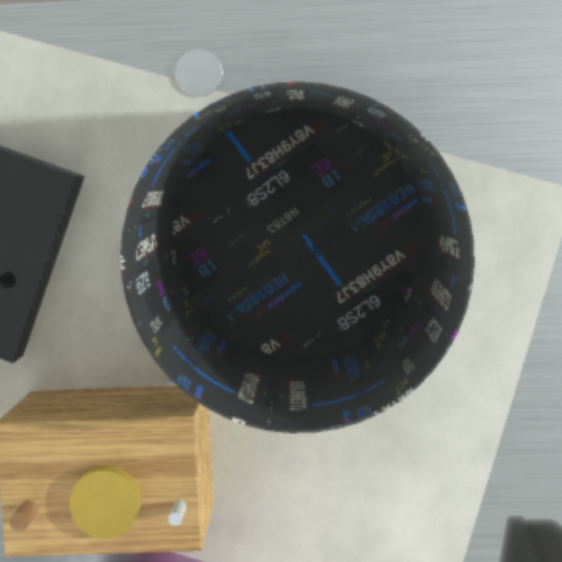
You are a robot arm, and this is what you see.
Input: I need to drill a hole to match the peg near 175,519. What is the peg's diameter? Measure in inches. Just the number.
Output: 0.2
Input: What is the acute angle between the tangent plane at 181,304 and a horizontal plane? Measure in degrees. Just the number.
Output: 86
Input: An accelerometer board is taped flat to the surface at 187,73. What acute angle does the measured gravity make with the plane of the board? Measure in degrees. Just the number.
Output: 90
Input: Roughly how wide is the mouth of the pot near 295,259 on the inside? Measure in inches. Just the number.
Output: 5.2
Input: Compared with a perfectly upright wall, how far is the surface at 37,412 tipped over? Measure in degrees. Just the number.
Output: 0
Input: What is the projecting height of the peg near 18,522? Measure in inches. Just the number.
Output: 0.6
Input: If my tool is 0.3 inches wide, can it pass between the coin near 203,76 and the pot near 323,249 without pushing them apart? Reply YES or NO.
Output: YES
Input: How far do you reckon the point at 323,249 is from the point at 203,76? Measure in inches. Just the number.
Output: 4.1
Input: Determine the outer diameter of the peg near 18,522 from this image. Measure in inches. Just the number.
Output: 0.3
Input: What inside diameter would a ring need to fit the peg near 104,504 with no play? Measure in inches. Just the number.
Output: 1.2
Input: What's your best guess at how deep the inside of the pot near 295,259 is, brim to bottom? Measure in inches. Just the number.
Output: 4.0
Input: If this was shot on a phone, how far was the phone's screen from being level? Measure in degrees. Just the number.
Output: 9
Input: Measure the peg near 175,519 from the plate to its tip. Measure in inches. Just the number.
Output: 0.6
